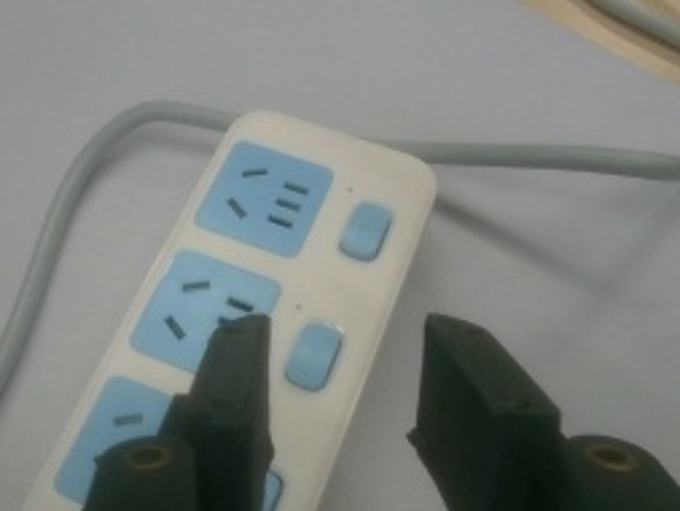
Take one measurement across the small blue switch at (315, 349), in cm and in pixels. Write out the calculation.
Real size ≈ 1.9 cm
Endpoints: (301, 388), (324, 325)
Size in pixels = √((324 - 301)² + (388 - 325)²) = 67 px
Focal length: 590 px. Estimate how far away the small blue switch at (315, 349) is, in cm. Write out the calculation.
Depth = focal length · real size / size in pixels = 590 · 1.9 / 67 = 16.7 cm
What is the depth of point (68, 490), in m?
0.151
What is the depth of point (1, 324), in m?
0.201
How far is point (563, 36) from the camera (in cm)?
24.0
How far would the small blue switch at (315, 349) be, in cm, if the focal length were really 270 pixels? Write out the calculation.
Depth = focal length · real size / size in pixels = 270 · 1.9 / 67 = 7.7 cm
